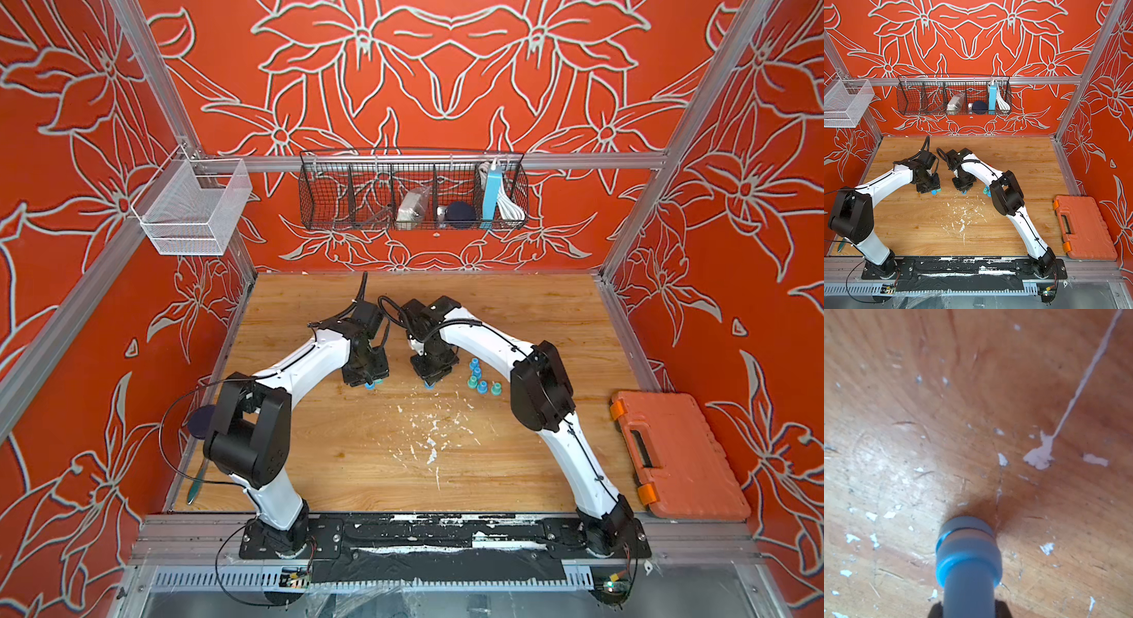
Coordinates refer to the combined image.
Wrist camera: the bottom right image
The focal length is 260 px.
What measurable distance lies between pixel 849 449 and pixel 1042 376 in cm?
7.4

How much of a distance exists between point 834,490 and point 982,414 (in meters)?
0.068

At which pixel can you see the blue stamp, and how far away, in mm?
(968, 592), 83 mm

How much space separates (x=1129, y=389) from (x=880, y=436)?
0.088 metres

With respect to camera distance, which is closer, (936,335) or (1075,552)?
(936,335)

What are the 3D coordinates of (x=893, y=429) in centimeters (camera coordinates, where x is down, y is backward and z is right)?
(-1.2, -9.3, -3.2)

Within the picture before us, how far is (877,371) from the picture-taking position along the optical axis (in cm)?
8.5

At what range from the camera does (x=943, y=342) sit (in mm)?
81

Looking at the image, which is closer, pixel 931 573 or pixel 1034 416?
pixel 1034 416

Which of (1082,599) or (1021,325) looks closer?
(1021,325)

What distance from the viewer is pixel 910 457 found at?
9.8cm

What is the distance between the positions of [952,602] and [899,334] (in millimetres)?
82

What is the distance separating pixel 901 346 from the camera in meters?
0.082

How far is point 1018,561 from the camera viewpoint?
4.67 inches

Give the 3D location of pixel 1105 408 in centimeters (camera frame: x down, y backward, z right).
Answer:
(-1.7, -8.9, 4.3)

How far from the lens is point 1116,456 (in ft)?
0.316

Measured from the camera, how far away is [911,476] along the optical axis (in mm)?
101

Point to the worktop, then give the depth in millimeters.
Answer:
[850,446], 96 millimeters

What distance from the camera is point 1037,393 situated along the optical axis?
0.087m
